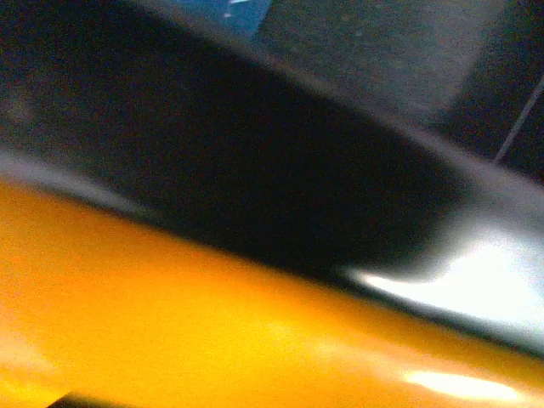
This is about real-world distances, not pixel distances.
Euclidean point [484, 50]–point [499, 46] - 0.004m
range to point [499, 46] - 0.095m
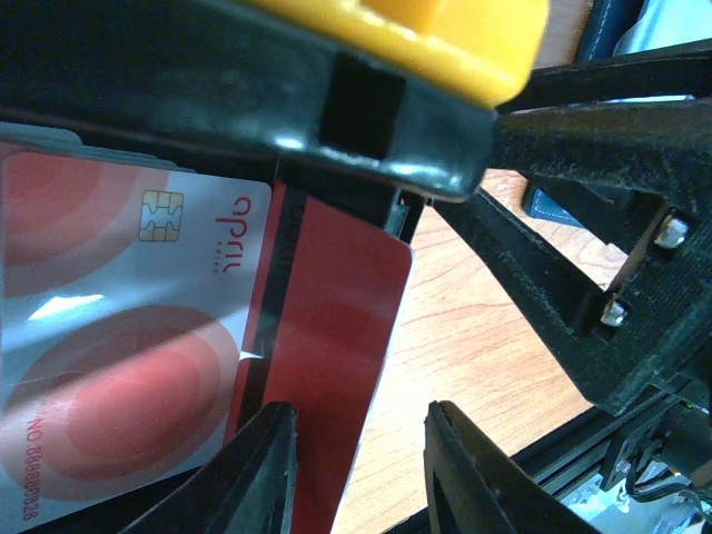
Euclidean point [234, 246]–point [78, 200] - 0.034m
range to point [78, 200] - 0.084m
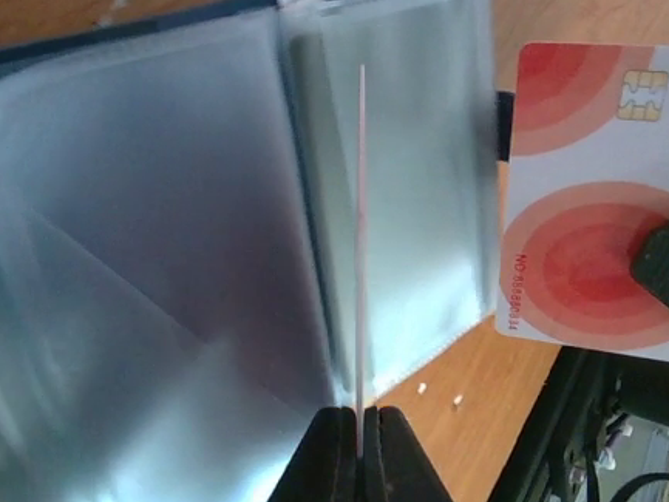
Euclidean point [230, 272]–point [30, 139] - 0.041m
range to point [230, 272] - 0.104m
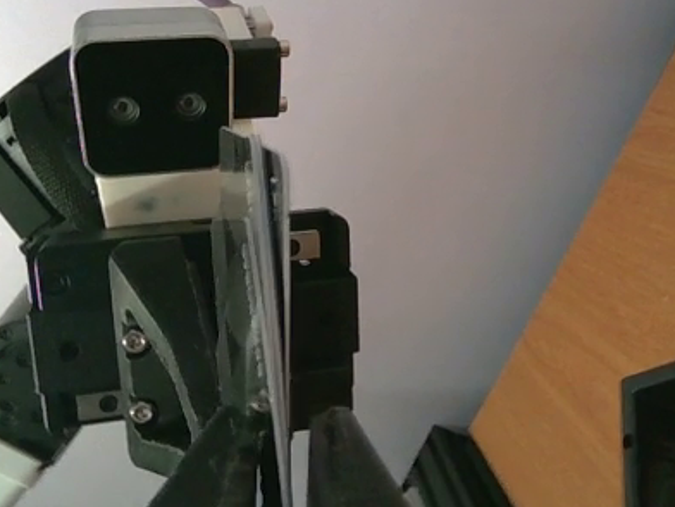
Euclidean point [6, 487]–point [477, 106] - 0.500m
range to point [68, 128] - 0.247m
